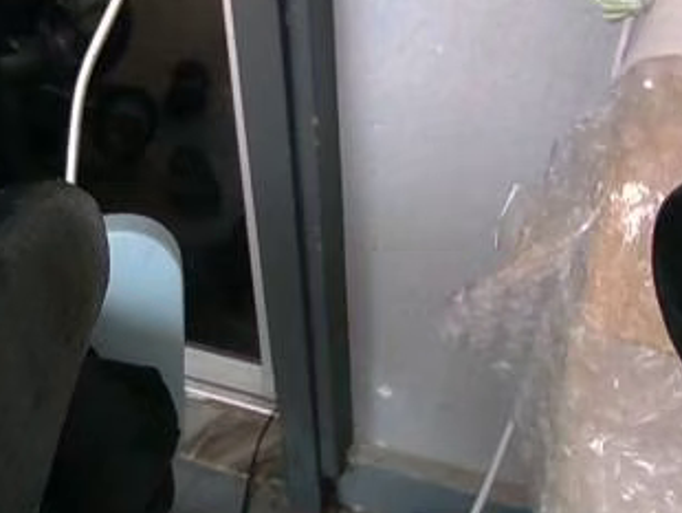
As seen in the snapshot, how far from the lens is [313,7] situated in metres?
0.80

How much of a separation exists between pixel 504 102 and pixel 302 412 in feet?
1.42

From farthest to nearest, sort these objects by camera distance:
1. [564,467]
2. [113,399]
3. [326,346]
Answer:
[326,346] → [113,399] → [564,467]

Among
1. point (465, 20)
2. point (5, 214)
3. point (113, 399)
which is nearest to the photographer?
point (5, 214)

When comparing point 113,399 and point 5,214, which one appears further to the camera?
point 113,399

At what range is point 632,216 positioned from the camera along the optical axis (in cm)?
22.8

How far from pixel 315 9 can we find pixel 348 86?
0.305ft

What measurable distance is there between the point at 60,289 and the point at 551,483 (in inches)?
9.06

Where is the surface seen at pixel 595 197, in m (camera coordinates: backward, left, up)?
(-0.239, -0.068, 0.016)

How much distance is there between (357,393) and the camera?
107.5 centimetres

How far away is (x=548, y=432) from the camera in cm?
28.3

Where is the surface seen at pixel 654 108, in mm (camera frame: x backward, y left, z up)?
(-233, -82, 39)

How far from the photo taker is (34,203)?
87 mm

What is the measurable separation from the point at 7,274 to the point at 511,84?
77.6 centimetres

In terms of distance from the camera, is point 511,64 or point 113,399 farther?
point 511,64

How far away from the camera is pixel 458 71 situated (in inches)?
32.36

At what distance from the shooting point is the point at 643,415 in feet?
0.79

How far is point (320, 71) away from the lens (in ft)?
2.75

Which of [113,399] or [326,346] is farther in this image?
[326,346]

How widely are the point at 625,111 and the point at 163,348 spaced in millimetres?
388

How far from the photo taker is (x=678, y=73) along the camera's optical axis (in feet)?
0.77

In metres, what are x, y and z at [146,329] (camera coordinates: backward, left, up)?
(-0.560, 0.121, -0.044)

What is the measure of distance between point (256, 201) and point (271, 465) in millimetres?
446
